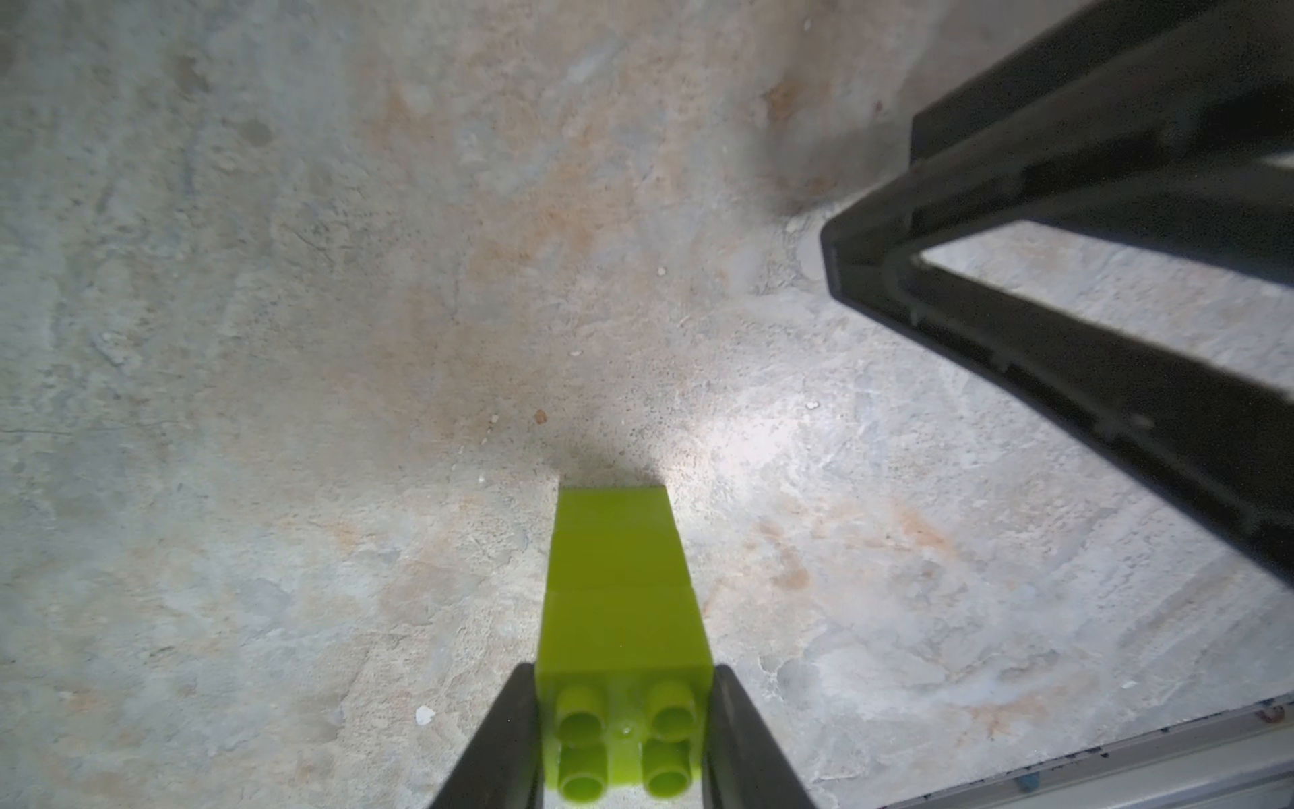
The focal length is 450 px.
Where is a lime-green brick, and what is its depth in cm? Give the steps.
Location: (627, 667)
Edges: (539, 646), (707, 642)
Apparent size = sqrt((707 - 539)**2 + (646 - 642)**2) = 168 px
Real size ~ 3.1 cm
Depth = focal length * real size / apparent size = 450 * 3.1 / 168 = 8.3 cm
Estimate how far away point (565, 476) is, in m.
0.12
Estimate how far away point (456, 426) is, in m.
0.11
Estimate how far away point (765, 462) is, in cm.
12.6
